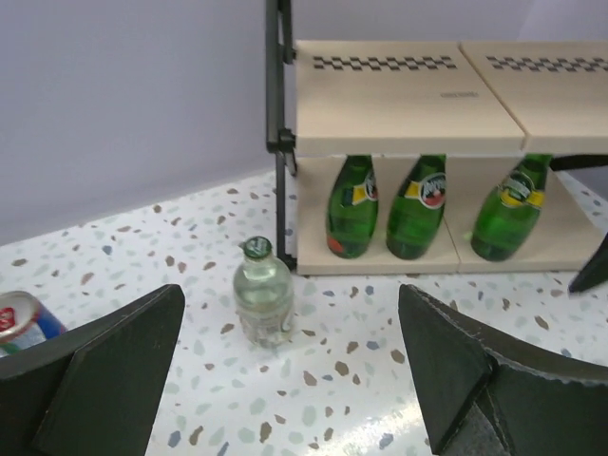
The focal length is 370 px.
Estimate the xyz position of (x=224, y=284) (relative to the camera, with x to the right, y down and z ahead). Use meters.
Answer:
(-0.120, 0.075, 0.522)

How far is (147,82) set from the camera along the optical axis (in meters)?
0.519

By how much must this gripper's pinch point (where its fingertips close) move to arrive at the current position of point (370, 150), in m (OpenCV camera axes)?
(0.069, -0.105, 0.222)

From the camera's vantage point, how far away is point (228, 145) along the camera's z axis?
645 millimetres

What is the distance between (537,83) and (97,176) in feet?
2.086

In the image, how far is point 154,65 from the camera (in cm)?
50.9

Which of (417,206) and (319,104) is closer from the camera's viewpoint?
(319,104)

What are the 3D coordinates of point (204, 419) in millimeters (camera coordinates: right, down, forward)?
(-115, 206, 403)

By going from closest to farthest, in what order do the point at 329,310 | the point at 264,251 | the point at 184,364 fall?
the point at 264,251, the point at 184,364, the point at 329,310

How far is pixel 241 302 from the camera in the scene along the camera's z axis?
0.379 meters

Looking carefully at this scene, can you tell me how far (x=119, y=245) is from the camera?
566mm

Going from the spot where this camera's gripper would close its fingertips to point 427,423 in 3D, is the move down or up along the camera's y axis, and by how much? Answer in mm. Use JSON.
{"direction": "down", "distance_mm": 35}

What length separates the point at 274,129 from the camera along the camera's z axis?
0.368m

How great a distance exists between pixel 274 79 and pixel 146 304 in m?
0.306

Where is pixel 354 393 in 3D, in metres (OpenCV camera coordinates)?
(0.051, 0.187, 0.423)

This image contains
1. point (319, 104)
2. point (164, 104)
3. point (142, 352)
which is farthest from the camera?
point (164, 104)

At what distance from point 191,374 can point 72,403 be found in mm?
391

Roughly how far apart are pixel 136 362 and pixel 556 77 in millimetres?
558

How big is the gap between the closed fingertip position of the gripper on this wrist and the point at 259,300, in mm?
235

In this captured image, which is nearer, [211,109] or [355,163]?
[355,163]

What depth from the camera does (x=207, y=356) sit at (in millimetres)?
451

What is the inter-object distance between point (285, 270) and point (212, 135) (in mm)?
331

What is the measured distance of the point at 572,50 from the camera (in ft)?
1.692

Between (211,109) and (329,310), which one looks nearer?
(329,310)

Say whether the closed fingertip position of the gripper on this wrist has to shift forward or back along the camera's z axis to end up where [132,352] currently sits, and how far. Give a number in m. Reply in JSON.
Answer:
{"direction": "back", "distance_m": 0.043}

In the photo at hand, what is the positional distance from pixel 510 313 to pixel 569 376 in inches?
19.62

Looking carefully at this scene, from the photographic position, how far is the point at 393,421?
1.323 ft
